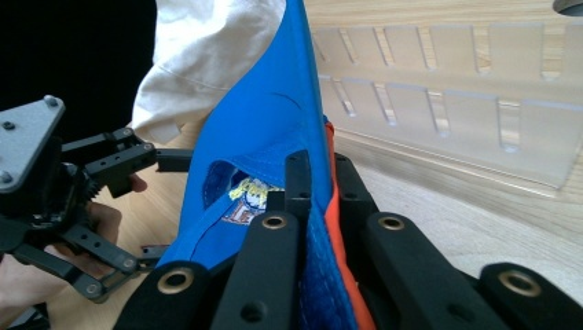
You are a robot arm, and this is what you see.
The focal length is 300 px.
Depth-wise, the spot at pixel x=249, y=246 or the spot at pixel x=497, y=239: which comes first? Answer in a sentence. The spot at pixel x=249, y=246 is in front.
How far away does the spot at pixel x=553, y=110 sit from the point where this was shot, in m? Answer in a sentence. Its depth is about 0.140 m.
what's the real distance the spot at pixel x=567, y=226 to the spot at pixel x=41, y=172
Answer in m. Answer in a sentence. That's roughly 0.308 m.
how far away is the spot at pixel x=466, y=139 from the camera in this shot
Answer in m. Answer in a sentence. The depth is 0.191 m.
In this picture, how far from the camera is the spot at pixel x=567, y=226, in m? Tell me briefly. Estimated at 0.164 m.
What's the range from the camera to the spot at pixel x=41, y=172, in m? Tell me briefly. About 0.183 m from the camera.
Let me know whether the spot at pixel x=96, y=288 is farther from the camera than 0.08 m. yep
